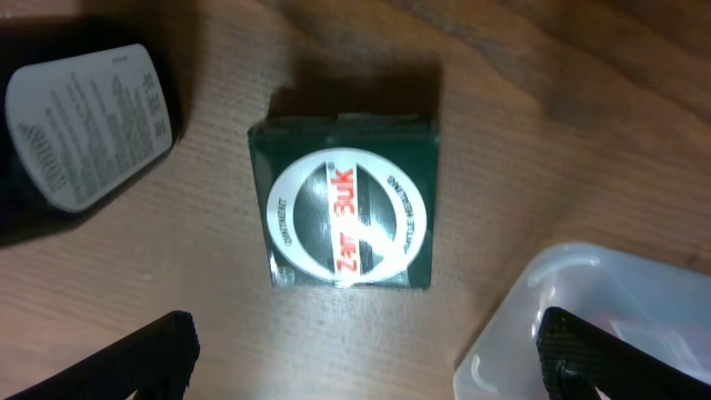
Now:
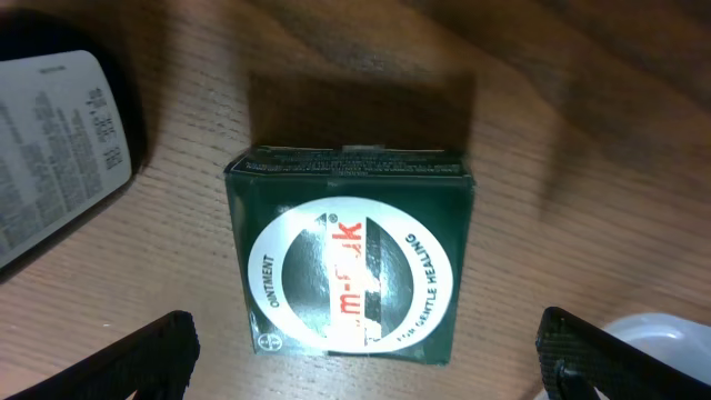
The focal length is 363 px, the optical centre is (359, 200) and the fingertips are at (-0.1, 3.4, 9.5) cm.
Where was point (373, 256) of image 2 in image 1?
[362, 196]
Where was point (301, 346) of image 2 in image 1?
[310, 278]
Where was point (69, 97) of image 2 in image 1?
[132, 79]
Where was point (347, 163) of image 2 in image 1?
[341, 125]
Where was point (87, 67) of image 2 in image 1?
[142, 57]
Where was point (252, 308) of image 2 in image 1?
[271, 246]
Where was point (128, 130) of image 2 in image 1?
[169, 107]
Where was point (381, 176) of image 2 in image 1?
[367, 131]
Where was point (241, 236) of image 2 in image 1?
[261, 183]
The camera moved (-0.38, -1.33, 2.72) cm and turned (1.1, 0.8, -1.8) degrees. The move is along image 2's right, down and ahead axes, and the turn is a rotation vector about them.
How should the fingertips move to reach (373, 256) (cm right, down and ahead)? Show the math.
Same point in image 1: (362, 196)
Lens distortion: small
With the camera's turn undone = (362, 196) rotated by (-1.1, -0.8, 1.8) degrees = (357, 203)
Shift in y = 203 - 256 = -53 px
Pixels from centre = 203 - 200 = 3 px
Depth = (focal length · move down - pixels from centre · move ahead) / shift = (363 · (-1.33) - 3 · 2.72) / (-53) = (-482.79 - 8.16) / (-53) = -490.95 / (-53) = 9.3 cm
Right of the camera = (x - centre x) · depth / focal length = (373 - 359) · 9.3 / 363 = 0.4 cm
Down from the camera = (y - centre y) · depth / focal length = (256 - 200) · 9.3 / 363 = 1.4 cm
Offset = (right, down, depth) - fingertips = (0.4, 1.4, 9.3) - (-0.1, 3.4, 9.5) = (0.5, -2.0, -0.2) cm
Between the fingers? no
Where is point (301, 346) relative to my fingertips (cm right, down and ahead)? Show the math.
Same point in image 1: (310, 278)
Lens distortion: small
With the camera's turn undone = (310, 278) rotated by (-1.1, -0.8, 1.8) degrees = (302, 284)
Shift in y = 284 - 346 = -62 px
Pixels from centre = 284 - 200 = 84 px
Depth = (focal length · move down - pixels from centre · move ahead) / shift = (363 · (-1.33) - 84 · 2.72) / (-62) = (-482.79 - 228.48) / (-62) = -711.27 / (-62) = 11.5 cm
Right of the camera = (x - centre x) · depth / focal length = (301 - 359) · 11.5 / 363 = -1.8 cm
Down from the camera = (y - centre y) · depth / focal length = (346 - 200) · 11.5 / 363 = 4.6 cm
Offset = (right, down, depth) - fingertips = (-1.8, 4.6, 11.5) - (-0.1, 3.4, 9.5) = (-1.7, 1.2, 2.0) cm
Between the fingers? no
